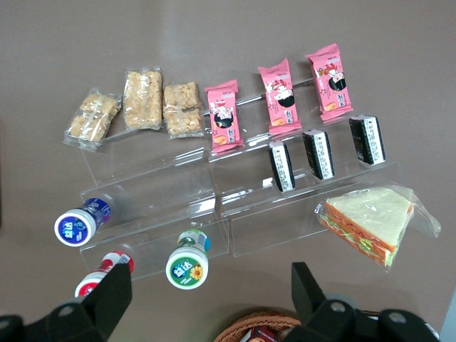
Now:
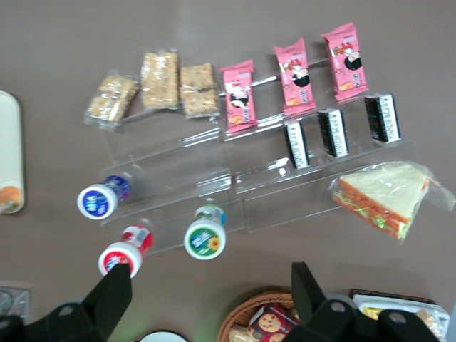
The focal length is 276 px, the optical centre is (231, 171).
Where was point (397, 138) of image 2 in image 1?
[382, 160]
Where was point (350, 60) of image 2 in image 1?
[335, 80]
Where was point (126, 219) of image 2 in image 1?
[105, 244]
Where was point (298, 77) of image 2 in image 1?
[283, 97]
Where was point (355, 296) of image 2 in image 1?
hidden
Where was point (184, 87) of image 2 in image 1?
[168, 106]
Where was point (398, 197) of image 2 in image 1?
[384, 222]
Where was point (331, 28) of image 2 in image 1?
[315, 49]
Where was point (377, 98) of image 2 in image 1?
[361, 120]
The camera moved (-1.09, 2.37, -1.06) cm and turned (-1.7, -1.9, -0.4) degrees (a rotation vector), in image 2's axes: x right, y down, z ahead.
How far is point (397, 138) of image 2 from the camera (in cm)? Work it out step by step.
Match in image 1: (382, 160)
Lens distortion: small
Corrected for the turn = (382, 160) rotated by (1.7, 1.9, 0.4) degrees = (394, 153)
Parallax in y = 153 - 138 = 15 px
Pixels from centre = 153 - 171 = -18 px
Depth = (focal length · move down - pixels from centre · move ahead) / parallax = (276 · 2.37 - (-18) · (-1.06)) / 15 = (654.12 - 19.08) / 15 = 635.04 / 15 = 42.3 cm
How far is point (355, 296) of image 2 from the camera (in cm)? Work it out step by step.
Match in image 1: hidden, so can't triangulate
Depth ≈ 62.4 cm
